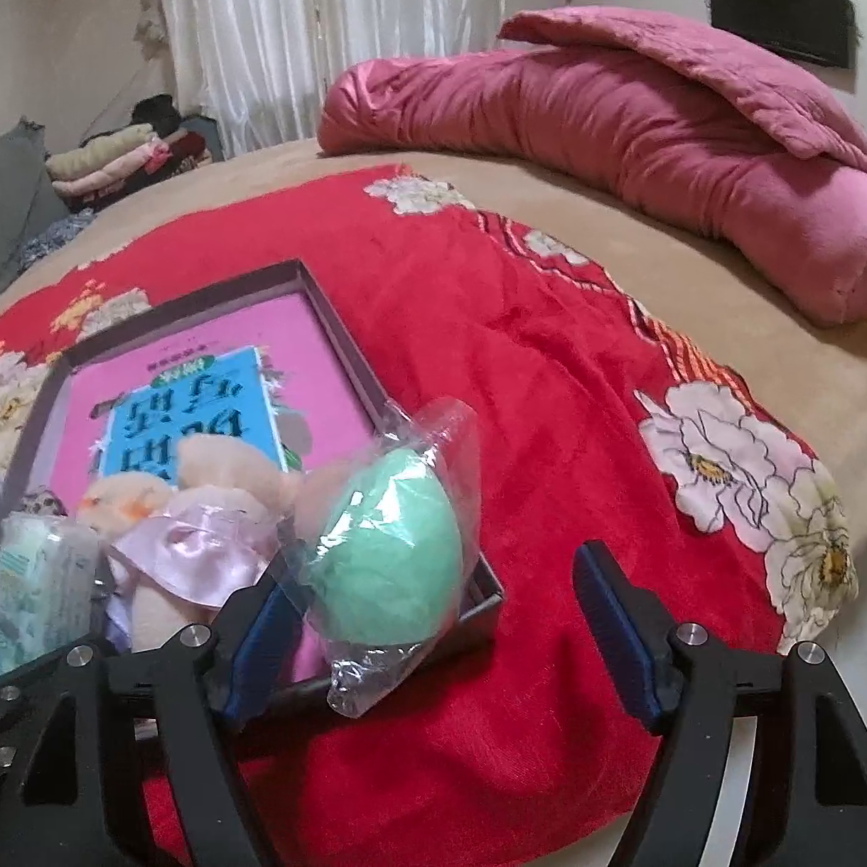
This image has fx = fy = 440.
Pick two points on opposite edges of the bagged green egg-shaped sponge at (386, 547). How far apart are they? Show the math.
Physical size ≈ 3.3 cm
Endpoints: (315, 551), (460, 543)
Size in pixels = √((460 − 315)² + (551 − 543)²) = 145 px
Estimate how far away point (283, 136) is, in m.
2.153
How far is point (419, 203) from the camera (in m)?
0.491
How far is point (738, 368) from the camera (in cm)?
24.1
